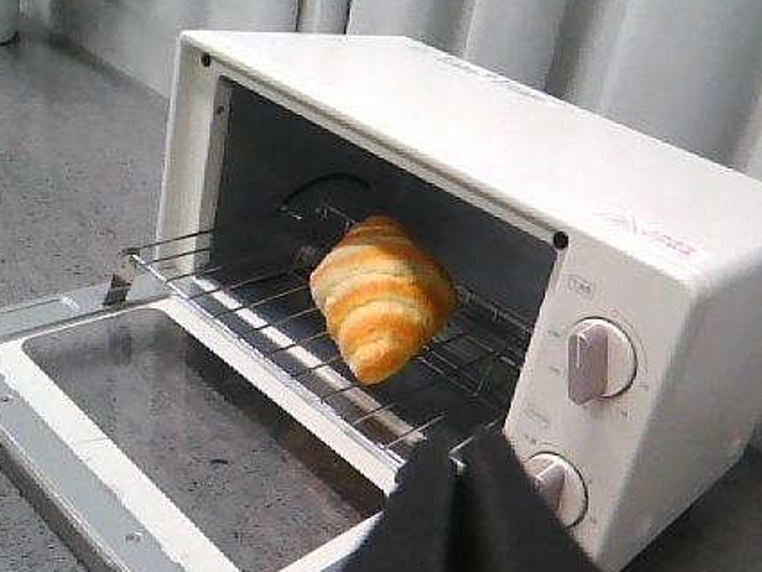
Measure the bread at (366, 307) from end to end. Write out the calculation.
Physical span: about 7.3 cm
Endpoints: (335, 339), (423, 251)
Span in pixels = sqrt((423 - 335)^2 + (339 - 251)^2) = 124 px
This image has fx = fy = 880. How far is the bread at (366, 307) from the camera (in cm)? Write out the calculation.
Distance = focal length * physical span / span in pixels = 880 * 7.3 / 124 = 51.8 cm
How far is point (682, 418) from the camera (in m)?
0.415
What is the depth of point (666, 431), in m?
0.402
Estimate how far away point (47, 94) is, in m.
0.979
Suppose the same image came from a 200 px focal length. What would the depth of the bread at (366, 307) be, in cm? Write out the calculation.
Distance = focal length * physical span / span in pixels = 200 * 7.3 / 124 = 11.8 cm
